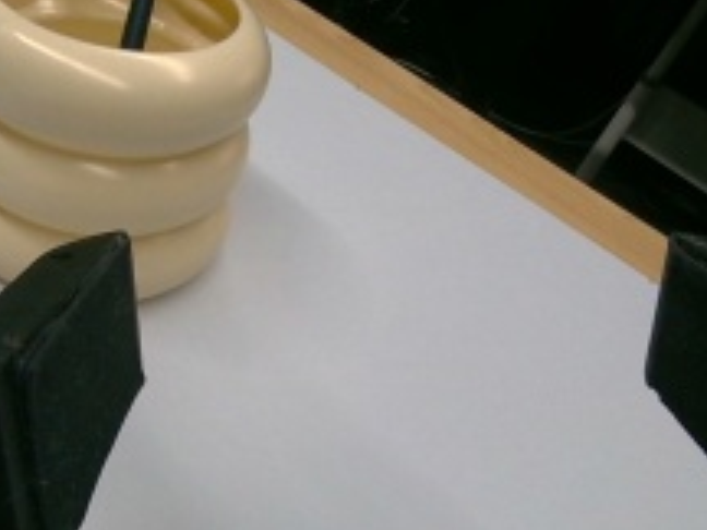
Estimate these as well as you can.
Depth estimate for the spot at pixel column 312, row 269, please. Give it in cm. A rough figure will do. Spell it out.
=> Thirty centimetres.
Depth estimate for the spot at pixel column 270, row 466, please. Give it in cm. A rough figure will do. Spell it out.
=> Twenty-three centimetres.
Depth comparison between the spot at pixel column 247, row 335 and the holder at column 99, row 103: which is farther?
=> The spot at pixel column 247, row 335.
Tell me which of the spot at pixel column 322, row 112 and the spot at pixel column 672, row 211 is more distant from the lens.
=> The spot at pixel column 672, row 211.
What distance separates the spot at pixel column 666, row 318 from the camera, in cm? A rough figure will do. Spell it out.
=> Ten centimetres.
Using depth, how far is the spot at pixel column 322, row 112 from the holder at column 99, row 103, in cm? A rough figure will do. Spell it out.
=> Twenty-two centimetres.
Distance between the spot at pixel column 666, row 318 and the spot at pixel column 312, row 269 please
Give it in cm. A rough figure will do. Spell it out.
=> Twenty-one centimetres.
